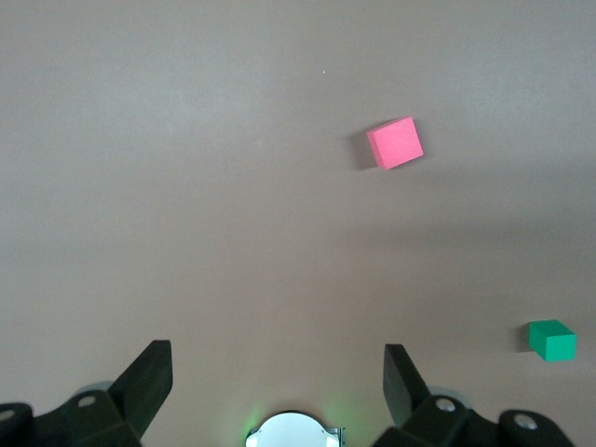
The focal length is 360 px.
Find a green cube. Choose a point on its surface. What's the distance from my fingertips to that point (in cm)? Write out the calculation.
Where the fingertips would meet: at (278, 363), depth: about 16.4 cm
Green cube: at (551, 339), depth: about 60.9 cm
Forward = object depth - fingertip depth = 60.9 - 16.4 = 44.5 cm
Right of the fingertips: about 43.8 cm
Down from the fingertips: about 12.9 cm
Total distance = sqrt(forward^2 + right^2 + down^2) = sqrt(44.5^2 + 43.8^2 + 12.9^2) = 63.8 cm
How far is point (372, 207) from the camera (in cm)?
61.0
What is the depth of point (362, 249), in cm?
62.9
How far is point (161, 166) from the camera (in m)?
0.602
